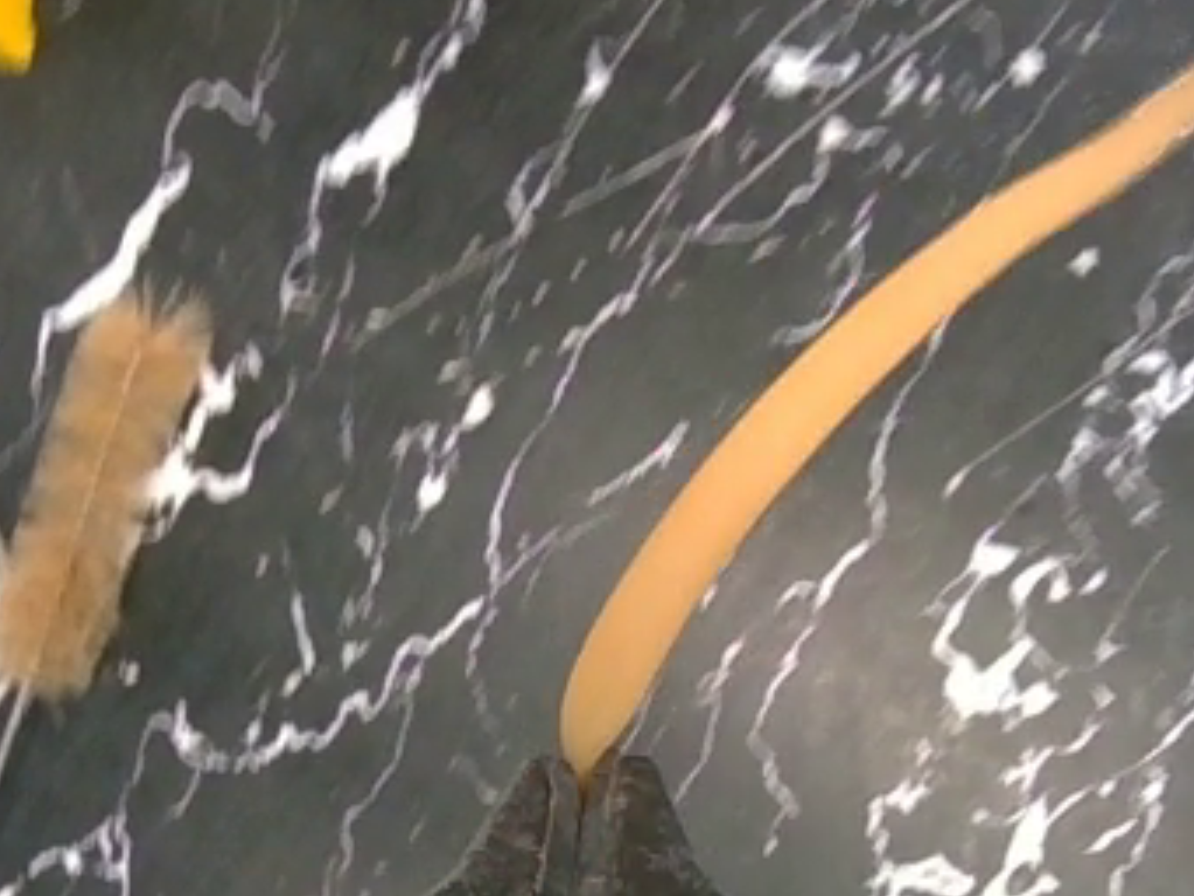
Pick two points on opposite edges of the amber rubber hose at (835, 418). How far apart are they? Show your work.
Actual size: about 19.9 cm
Opposite edges: (564, 698), (1148, 95)
Size in pixels = sqrt((1148 - 564)^2 + (698 - 95)^2) = 839 px
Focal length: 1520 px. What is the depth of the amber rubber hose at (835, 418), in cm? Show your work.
Depth = focal length * actual size / size in pixels = 1520 * 19.9 / 839 = 36.1 cm
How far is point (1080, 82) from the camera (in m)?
0.360
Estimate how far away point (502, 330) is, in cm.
35.8
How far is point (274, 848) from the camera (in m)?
0.351
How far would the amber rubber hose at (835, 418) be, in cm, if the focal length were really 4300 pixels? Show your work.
Depth = focal length * actual size / size in pixels = 4300 * 19.9 / 839 = 102.0 cm
